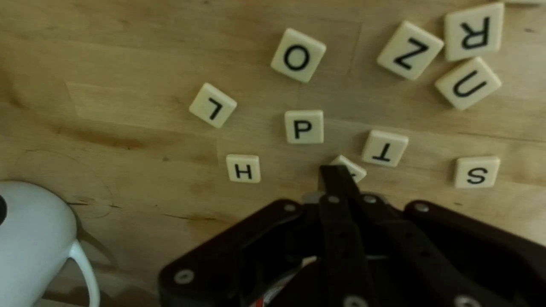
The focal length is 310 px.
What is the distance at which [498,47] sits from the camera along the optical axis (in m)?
0.12

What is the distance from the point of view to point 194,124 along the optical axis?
0.562 feet

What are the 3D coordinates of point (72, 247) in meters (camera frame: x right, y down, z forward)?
(-0.153, 0.069, 0.235)

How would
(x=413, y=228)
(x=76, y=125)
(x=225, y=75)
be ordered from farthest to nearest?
(x=76, y=125), (x=225, y=75), (x=413, y=228)

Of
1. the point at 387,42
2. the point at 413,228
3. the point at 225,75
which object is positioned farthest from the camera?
the point at 225,75

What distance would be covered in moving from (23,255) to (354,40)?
231 millimetres

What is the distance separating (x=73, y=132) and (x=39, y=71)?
0.04 m

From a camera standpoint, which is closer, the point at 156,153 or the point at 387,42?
the point at 387,42

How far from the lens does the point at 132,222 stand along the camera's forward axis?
24.2cm

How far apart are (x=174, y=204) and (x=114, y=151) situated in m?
0.05

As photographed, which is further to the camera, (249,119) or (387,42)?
(249,119)

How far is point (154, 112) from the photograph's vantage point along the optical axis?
0.17 m

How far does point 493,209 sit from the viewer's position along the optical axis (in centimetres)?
17.8

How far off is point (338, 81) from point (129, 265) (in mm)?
256

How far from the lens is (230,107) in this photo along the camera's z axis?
15.7 centimetres

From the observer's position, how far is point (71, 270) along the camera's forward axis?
12.57 inches

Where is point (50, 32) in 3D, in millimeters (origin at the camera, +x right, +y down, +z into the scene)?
(-107, -58, 150)

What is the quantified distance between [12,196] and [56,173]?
0.097 feet

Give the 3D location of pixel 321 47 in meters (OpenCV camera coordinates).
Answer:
(0.019, -0.045, 0.131)

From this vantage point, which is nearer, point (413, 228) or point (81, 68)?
point (413, 228)

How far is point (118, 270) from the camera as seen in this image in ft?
0.97

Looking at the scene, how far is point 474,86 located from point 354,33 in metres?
0.06

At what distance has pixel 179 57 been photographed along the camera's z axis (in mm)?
147
